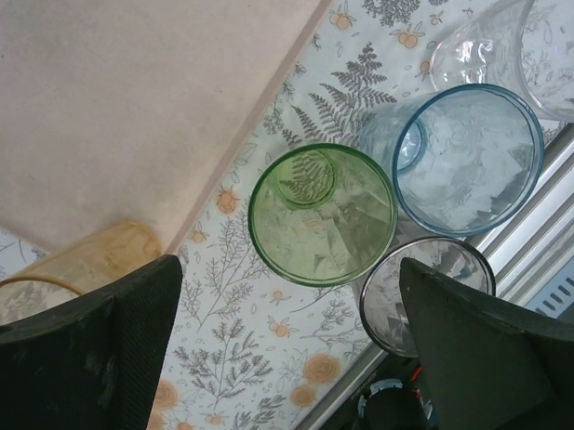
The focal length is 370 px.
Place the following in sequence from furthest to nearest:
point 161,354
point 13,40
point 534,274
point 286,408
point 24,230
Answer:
point 286,408 > point 534,274 > point 24,230 > point 13,40 > point 161,354

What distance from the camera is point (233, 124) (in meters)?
0.318

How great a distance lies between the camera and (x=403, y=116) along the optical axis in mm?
207

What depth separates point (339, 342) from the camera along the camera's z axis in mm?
387

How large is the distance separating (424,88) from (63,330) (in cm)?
32.5

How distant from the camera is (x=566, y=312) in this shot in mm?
386

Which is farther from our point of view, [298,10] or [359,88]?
[359,88]

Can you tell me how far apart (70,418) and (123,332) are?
2.4 cm

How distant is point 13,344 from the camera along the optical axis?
0.059 meters

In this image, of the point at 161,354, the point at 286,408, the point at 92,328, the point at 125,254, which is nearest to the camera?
the point at 92,328

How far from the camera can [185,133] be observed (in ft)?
1.044

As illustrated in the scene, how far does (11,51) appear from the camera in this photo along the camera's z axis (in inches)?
11.64

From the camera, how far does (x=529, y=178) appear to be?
0.200 metres

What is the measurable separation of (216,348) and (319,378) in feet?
0.389

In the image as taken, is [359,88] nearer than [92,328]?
No

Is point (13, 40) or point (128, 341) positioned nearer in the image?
point (128, 341)

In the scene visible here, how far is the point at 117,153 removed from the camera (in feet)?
1.053

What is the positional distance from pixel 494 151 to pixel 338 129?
134mm

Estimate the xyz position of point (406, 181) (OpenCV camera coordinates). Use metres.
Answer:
(0.111, -0.031, 0.340)

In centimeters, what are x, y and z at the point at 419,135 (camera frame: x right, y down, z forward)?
(11.9, -7.2, 32.8)

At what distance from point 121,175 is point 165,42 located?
121 mm

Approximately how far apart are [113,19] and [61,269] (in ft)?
0.675

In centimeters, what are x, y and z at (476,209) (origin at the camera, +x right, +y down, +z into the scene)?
(11.6, -0.3, 22.2)
